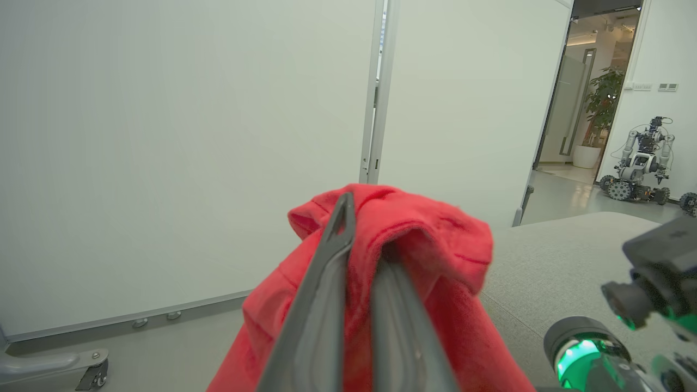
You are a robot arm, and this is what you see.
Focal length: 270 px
From where the picture was taken, the surface at (170, 35) is about 22.4 inches away.
The surface at (601, 262) and the surface at (170, 35) sit about 44.0 inches from each other.
In camera coordinates, the surface at (203, 144) has a depth of 26.2 inches.
